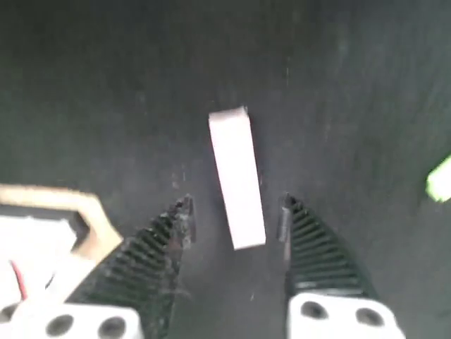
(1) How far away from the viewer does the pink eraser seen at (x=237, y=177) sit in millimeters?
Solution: Approximately 150 millimetres.
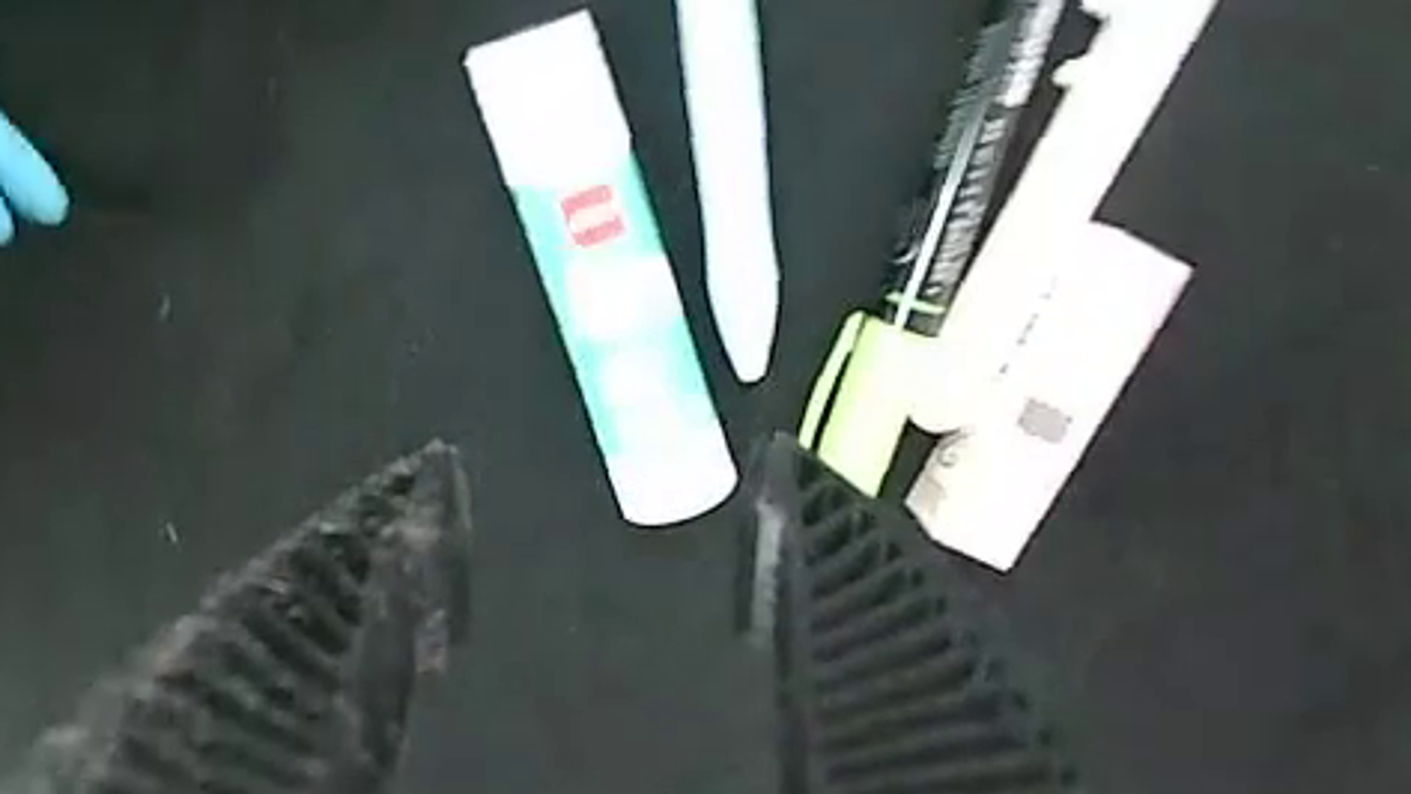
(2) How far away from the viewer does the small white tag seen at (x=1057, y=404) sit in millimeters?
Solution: Approximately 244 millimetres.
